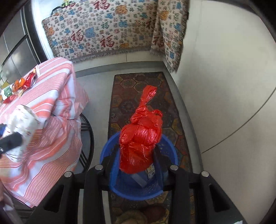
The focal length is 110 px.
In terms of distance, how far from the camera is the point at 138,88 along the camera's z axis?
2.496 ft

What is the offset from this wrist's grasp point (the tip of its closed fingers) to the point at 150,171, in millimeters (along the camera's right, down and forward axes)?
(65, 209, 321)

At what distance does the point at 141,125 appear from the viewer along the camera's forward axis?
0.364 feet

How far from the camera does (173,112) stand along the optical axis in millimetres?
646

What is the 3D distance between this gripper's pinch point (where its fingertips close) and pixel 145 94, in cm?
6.7

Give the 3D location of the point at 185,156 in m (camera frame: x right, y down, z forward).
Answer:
(0.267, 0.204, 0.500)

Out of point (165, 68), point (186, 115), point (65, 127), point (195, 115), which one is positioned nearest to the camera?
point (65, 127)

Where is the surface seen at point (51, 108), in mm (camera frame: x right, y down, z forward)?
(-184, -21, 175)

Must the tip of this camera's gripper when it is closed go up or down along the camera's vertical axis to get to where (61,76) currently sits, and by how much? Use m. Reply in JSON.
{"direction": "up", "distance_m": 0.155}

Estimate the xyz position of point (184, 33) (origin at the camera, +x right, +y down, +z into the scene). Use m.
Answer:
(0.248, -0.435, 0.369)

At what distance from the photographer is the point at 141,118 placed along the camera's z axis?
0.116 metres

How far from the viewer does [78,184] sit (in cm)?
5.7

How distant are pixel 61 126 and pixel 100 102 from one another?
0.481 m

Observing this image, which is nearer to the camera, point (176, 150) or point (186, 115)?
point (176, 150)

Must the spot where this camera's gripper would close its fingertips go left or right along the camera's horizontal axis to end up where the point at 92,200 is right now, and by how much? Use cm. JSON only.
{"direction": "left", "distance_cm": 2.5}

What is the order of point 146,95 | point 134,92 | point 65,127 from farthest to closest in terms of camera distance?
point 134,92, point 65,127, point 146,95

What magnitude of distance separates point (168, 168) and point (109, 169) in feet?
0.146

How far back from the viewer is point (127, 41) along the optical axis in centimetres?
64.1

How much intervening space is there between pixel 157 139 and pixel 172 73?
2.250 feet

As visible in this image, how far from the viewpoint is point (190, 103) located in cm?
48.7

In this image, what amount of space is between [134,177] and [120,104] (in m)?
0.457

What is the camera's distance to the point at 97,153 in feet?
1.772

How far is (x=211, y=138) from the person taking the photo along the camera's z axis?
1.090ft

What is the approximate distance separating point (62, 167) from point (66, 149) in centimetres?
11.2

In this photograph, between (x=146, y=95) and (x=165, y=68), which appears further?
(x=165, y=68)

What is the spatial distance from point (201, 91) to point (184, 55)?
0.754ft

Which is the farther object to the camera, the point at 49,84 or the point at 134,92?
the point at 134,92
